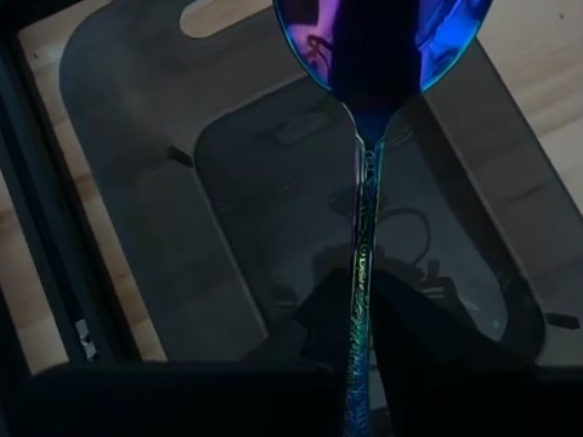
I need to know: is point <425, 278> nearer the camera than the iridescent purple-blue spoon @ <366, 73> is? (yes/no)
no
quick check: point <140, 50> or point <394, 220> closer to cam?
point <394, 220>
How far away from the viewer does point <334, 306> sit?
about 79 millimetres
Point <394, 249> nearer to the lens than point <73, 66>? (yes/no)
yes
Distance between point <334, 306> and point <394, 249> please
about 116 millimetres
Estimate the camera's range to point <210, 249>.
about 200 millimetres
